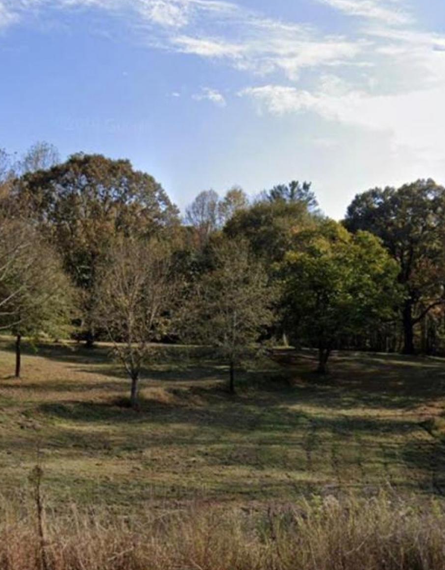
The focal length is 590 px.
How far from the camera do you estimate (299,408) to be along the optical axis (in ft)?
64.6

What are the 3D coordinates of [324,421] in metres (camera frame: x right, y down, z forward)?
(2.96, 3.97, 17.38)

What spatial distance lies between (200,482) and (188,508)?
4825mm

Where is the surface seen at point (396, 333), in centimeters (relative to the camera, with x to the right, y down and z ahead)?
(1257, 345, 4292)

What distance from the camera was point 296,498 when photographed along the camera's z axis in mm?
8510

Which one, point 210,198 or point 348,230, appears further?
point 210,198

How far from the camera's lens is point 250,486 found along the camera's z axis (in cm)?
953

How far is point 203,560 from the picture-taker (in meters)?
3.53

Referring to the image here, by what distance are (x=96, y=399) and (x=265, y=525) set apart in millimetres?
13975

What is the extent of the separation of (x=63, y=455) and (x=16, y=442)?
1292 mm

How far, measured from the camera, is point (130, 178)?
120 feet

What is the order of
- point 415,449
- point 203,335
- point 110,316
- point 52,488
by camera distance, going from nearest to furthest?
1. point 52,488
2. point 415,449
3. point 110,316
4. point 203,335

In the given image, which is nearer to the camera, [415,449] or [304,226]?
[415,449]

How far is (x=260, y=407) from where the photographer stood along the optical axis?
787 inches

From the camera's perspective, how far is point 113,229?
3391 centimetres

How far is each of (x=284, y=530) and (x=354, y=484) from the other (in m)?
6.06

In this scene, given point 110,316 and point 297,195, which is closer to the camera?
point 110,316

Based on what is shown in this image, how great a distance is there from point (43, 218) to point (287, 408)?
67.5ft

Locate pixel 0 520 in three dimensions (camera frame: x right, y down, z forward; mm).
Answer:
(-1538, 1630, 4167)

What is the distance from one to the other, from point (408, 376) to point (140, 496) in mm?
22022

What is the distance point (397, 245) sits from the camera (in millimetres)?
37654

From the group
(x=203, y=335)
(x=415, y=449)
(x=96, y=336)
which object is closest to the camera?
(x=415, y=449)

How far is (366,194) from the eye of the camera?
4105cm
